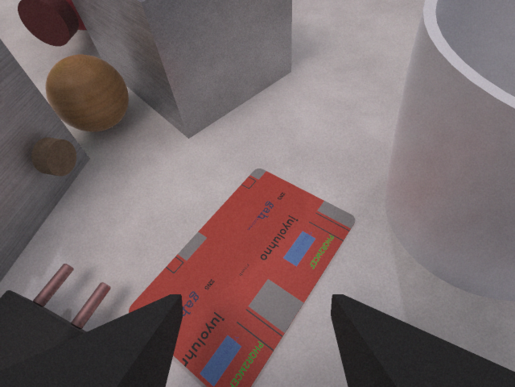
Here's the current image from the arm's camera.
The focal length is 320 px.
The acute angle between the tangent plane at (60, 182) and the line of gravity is 0 degrees.
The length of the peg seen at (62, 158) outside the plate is 0.8cm.
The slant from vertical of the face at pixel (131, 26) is 0 degrees.
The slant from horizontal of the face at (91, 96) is 64 degrees.
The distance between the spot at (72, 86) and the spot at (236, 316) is 13.1cm.
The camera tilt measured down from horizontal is 54 degrees.
